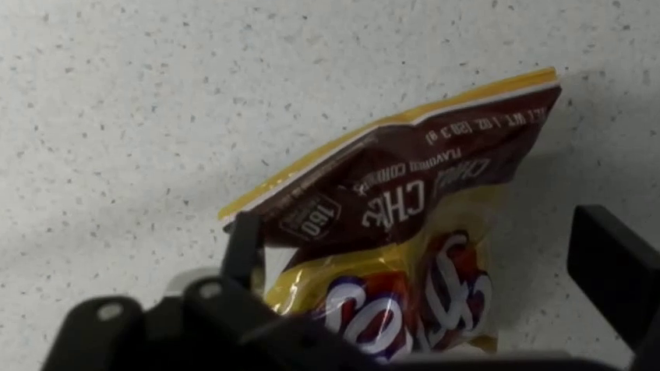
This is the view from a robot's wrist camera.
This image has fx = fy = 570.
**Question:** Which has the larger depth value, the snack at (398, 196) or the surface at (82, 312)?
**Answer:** The snack at (398, 196).

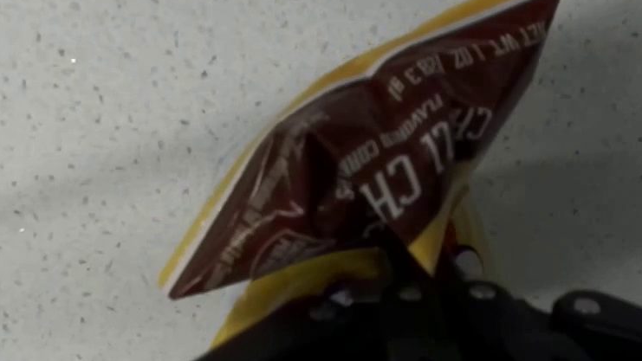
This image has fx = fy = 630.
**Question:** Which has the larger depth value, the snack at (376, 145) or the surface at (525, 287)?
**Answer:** The surface at (525, 287).

